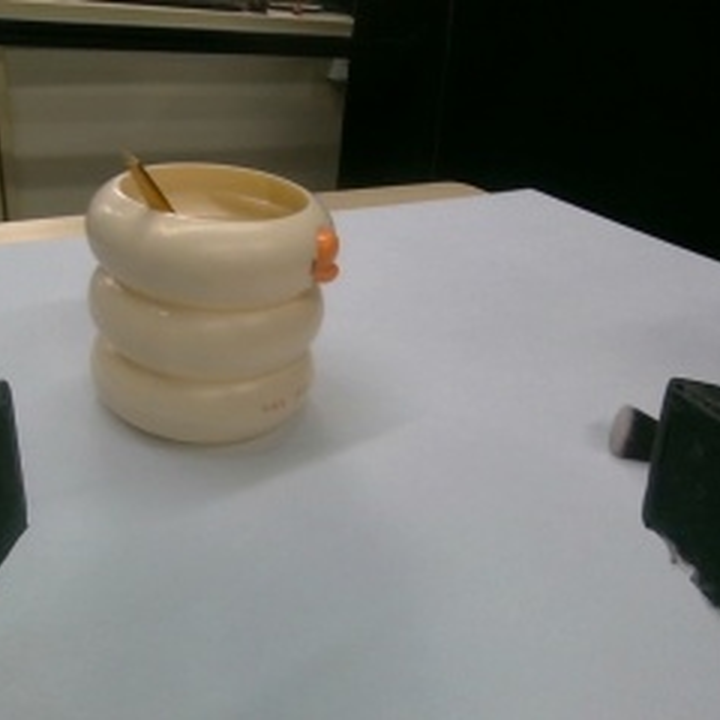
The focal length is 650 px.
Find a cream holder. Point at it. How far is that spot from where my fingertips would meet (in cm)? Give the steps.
Where the fingertips would meet: at (323, 403), depth ≈ 11.4 cm
Cream holder: at (205, 301), depth ≈ 24.2 cm
Ahead = object depth - fingertip depth = 24.2 - 11.4 = 12.8 cm
Right of the fingertips ≈ -3.3 cm
Down from the fingertips ≈ -2.9 cm
Total distance = √(ahead² + right² + down²) = √(12.8² + (-3.3)² + (-2.9)²) = 13.5 cm
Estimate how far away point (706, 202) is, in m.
1.07
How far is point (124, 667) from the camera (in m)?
0.19
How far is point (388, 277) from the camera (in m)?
0.46
